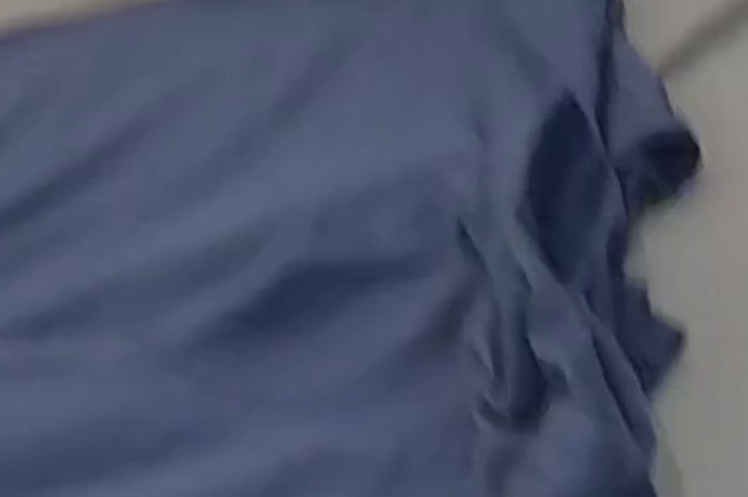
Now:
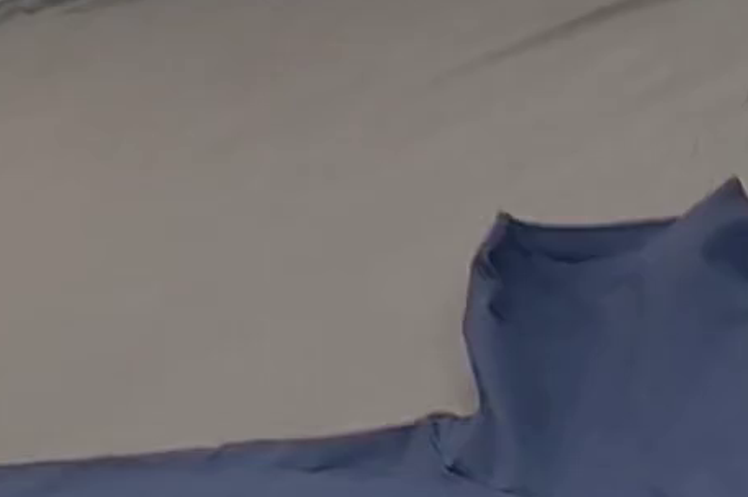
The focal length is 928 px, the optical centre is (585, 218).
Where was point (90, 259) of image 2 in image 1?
out of view
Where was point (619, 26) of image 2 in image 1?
out of view
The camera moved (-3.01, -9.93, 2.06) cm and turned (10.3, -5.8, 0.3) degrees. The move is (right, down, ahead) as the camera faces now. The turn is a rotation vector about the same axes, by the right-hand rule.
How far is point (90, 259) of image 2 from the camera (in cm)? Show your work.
Same point in image 1: out of view, so can't triangulate
Estimated depth ≈ 59.4 cm
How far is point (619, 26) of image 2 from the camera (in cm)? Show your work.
Same point in image 1: out of view, so can't triangulate
Estimated depth ≈ 81.0 cm
